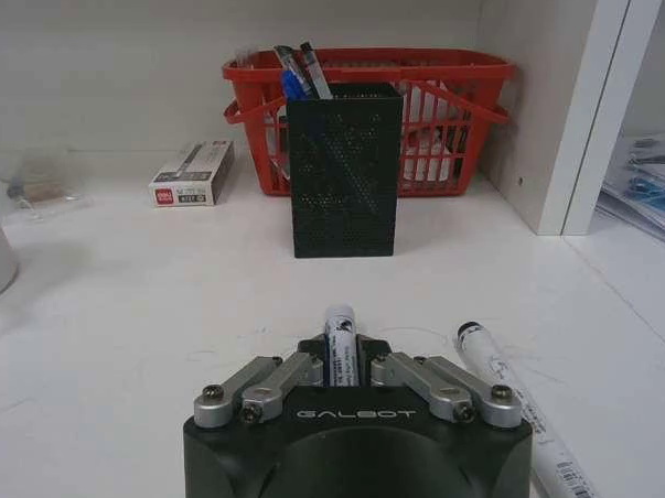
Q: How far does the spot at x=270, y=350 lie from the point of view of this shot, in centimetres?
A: Around 22.5 centimetres.
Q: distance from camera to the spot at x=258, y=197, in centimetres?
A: I'd say 40.5 centimetres.
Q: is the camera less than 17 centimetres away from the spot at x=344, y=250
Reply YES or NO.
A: NO
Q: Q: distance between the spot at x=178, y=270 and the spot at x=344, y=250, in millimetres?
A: Roughly 116 millimetres in a straight line.
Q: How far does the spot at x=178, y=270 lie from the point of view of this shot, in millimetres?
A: The camera is 294 millimetres from the spot at x=178, y=270.
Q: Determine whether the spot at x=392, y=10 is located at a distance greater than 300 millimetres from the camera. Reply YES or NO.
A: YES
